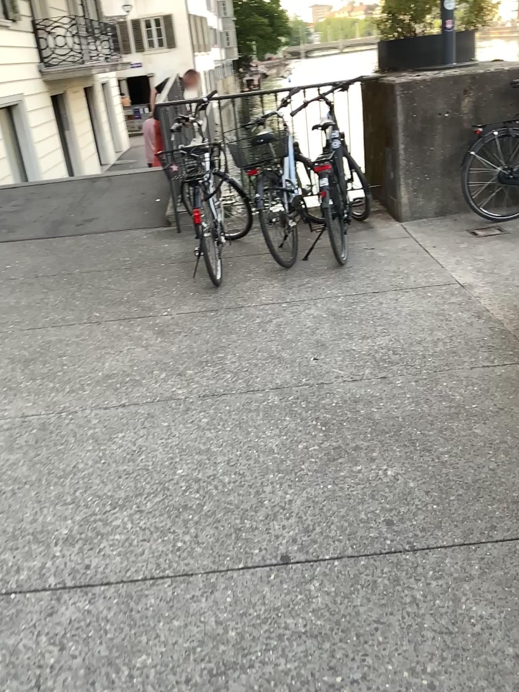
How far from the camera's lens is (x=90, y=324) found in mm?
4061

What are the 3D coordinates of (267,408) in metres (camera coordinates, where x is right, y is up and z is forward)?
(0.03, -0.27, 2.90)

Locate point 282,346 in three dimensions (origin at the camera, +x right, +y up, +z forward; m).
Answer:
(0.12, 0.00, 3.48)

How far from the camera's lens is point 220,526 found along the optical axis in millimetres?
2222

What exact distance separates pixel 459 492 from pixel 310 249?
2920 millimetres

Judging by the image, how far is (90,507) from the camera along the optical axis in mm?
2368

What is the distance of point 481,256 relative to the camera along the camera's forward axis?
4490 mm

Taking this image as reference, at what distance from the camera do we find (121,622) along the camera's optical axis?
6.18 ft

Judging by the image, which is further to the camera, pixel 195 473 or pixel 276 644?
pixel 195 473

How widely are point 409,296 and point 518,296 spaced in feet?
1.98

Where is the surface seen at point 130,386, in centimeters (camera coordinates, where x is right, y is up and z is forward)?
(-63, -20, 323)

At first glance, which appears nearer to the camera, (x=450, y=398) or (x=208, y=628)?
(x=208, y=628)

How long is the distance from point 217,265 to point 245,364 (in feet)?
4.51

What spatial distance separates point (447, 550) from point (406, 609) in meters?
0.27

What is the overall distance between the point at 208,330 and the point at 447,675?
2436 mm

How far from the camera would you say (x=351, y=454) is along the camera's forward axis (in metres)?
2.53

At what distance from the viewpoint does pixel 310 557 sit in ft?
6.74

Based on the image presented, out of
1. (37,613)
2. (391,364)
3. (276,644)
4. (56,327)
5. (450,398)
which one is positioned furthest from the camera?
(56,327)

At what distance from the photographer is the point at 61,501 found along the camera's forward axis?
242cm

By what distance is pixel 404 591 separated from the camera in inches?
74.7

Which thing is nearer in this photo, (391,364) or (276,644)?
(276,644)

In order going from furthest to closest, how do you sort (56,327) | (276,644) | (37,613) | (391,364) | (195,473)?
(56,327), (391,364), (195,473), (37,613), (276,644)

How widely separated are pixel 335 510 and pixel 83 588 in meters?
0.84
